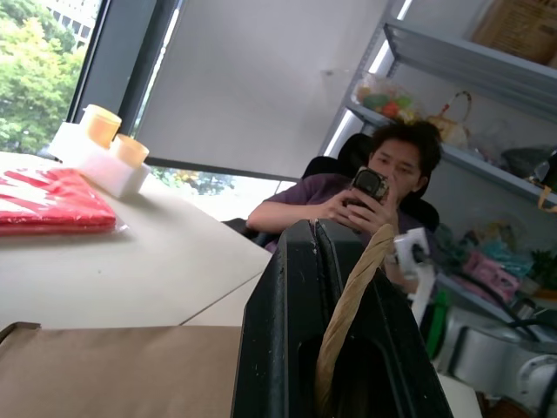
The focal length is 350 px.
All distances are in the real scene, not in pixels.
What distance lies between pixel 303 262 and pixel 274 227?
36.73 inches

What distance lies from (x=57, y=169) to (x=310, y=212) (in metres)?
0.560

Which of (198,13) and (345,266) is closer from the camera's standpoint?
(345,266)

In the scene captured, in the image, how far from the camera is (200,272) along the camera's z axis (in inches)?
19.87

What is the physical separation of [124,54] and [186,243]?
0.640 metres

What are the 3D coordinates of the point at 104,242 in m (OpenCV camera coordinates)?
(-0.234, 0.045, 0.457)

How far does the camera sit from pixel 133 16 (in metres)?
0.892

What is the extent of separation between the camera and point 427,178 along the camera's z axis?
1.084 m

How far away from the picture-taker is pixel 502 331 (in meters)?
0.314

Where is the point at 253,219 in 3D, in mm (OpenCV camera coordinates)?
(-74, 32, 1043)

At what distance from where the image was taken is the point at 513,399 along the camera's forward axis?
29.1cm

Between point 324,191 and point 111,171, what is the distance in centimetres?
65.7

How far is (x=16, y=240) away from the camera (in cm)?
38.2

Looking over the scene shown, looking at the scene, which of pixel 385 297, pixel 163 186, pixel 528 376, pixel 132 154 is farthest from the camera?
pixel 163 186

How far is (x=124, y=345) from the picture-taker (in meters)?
0.298

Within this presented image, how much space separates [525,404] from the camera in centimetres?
28.4

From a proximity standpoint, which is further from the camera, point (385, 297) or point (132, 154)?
point (132, 154)

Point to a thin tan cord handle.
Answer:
[348,305]
